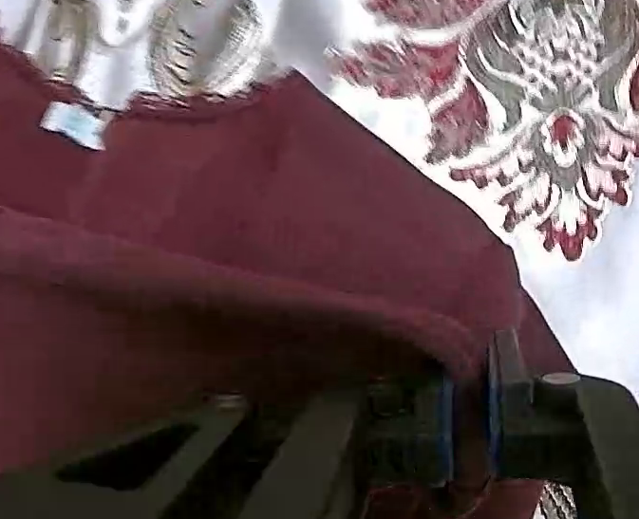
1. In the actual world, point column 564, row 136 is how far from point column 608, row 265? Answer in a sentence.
The distance is about 53 mm.
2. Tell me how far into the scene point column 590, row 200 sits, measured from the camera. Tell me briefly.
Roughly 253 mm from the viewpoint.
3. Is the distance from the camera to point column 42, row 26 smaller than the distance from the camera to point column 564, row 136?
No
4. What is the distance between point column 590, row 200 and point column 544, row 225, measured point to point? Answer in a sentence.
They're about 21 mm apart.
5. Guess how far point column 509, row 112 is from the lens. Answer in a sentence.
The camera is 255 mm from point column 509, row 112.
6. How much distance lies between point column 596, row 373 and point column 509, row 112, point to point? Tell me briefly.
Estimated: 103 mm.
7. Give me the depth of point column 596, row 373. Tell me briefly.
236 mm from the camera.
